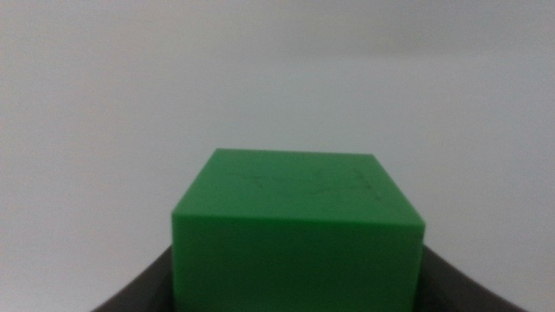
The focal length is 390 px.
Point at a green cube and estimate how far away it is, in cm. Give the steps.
Pixel: (295, 230)
Opposite edges: (172, 230), (423, 230)
Span in pixels = 423 − 172 = 251 px
Actual span ≈ 5.8 cm
Depth = focal length × actual span / span in pixels = 390 × 5.8 / 251 = 9.0 cm
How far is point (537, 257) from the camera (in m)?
0.22
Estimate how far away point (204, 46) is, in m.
0.20
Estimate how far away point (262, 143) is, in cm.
21.2
